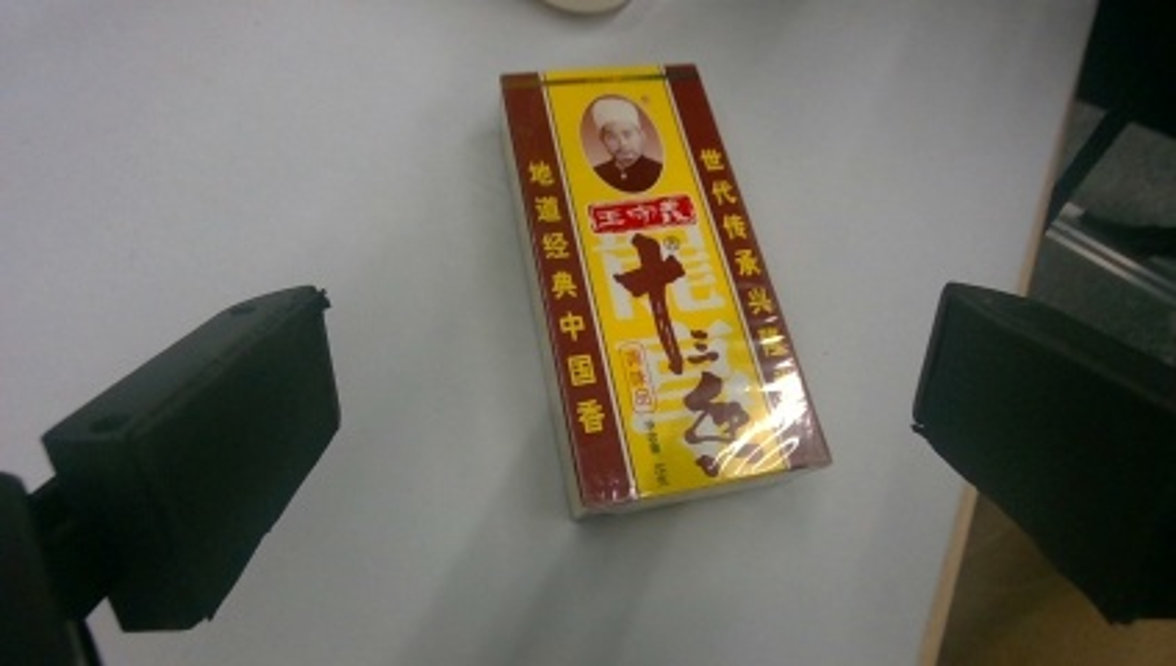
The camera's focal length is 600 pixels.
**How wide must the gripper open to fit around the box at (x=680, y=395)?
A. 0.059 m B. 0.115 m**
A. 0.059 m

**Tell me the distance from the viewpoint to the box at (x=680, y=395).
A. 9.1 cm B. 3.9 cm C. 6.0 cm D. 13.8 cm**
D. 13.8 cm

